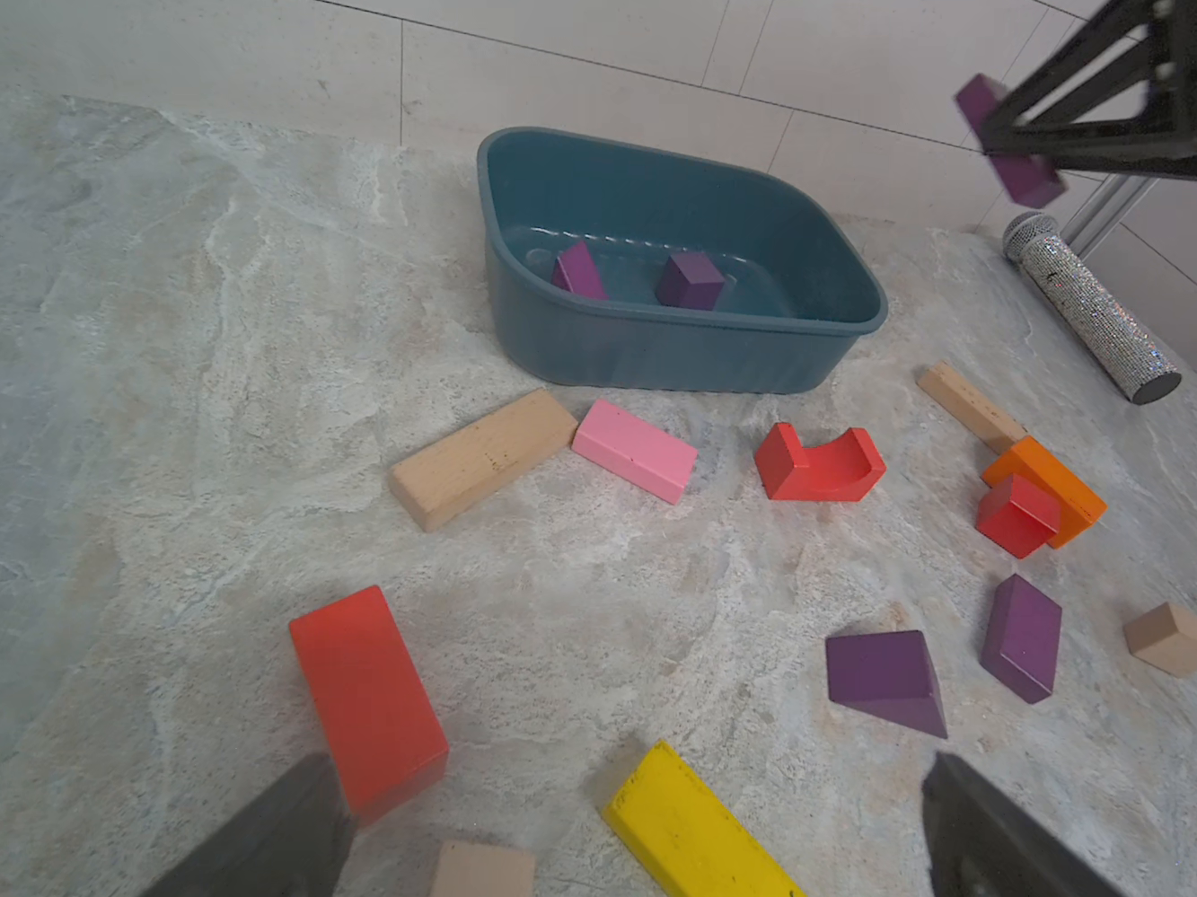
Tell me: right or left, which way does the red block at (x=368, y=692) have to move to be centred across the width of the photo? -> right
To end up at the red block at (x=368, y=692), should the yellow bar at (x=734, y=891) be nudged left or right? -> left
vertically in the picture, does the red block at (x=368, y=692) go down or up to reach the yellow bar? -> down
